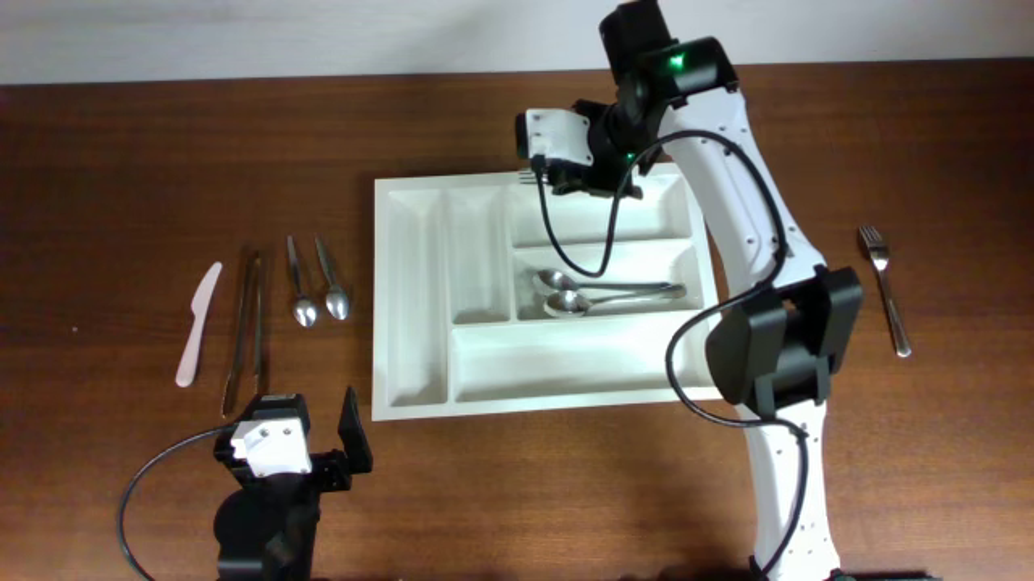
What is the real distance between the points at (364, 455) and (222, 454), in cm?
13.5
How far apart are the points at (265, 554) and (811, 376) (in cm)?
45.7
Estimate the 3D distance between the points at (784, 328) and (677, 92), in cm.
21.3
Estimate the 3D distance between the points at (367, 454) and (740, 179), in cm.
44.0
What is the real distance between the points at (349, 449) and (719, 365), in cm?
36.2
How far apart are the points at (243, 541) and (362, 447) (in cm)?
16.6
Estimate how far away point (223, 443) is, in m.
0.714
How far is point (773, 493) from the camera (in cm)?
64.1
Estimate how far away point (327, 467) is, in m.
0.704
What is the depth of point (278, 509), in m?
0.594
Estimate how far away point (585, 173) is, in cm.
76.7
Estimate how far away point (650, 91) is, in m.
0.632
